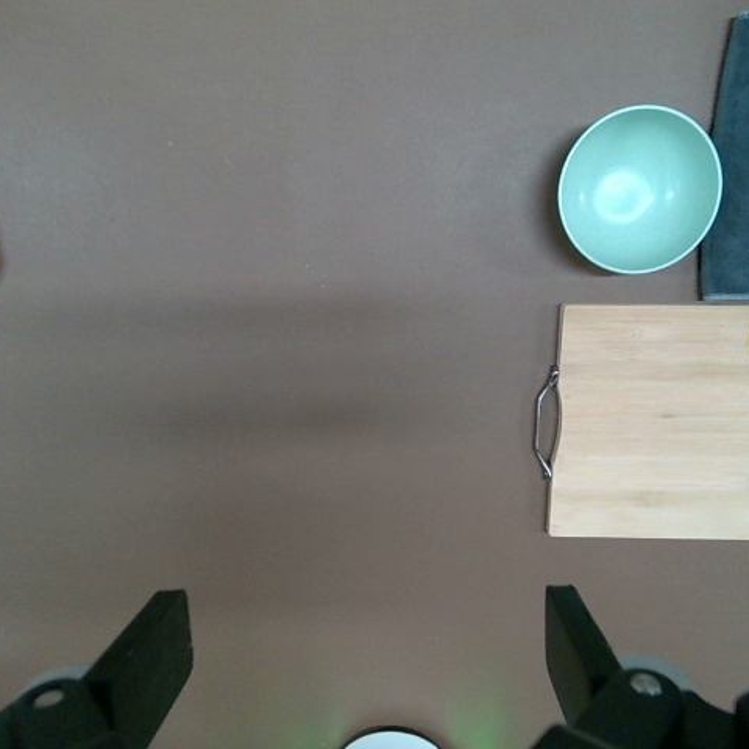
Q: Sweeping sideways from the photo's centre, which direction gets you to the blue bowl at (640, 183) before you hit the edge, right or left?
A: Right.
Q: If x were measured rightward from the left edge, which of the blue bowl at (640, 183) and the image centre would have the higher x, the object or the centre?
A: The object.
